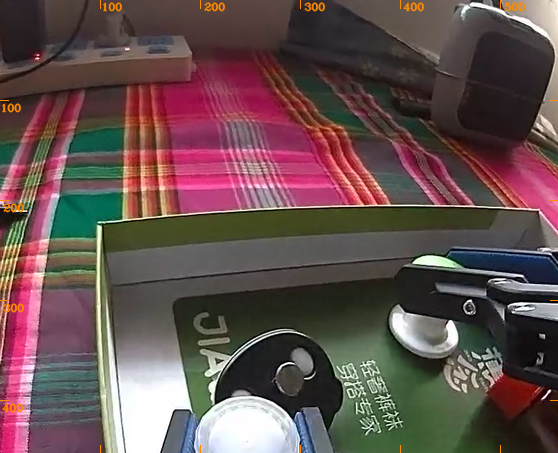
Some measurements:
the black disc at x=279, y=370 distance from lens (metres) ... 0.133
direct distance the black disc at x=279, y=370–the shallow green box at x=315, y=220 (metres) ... 0.077
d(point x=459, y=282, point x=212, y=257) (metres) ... 0.100
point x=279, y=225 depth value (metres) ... 0.188
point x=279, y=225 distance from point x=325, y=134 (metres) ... 0.160
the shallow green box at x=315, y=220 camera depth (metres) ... 0.192
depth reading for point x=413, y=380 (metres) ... 0.168
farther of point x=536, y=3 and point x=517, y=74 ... point x=536, y=3
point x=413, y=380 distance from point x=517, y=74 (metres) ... 0.320
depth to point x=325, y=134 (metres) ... 0.328
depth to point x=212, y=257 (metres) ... 0.185
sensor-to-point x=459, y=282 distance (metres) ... 0.148
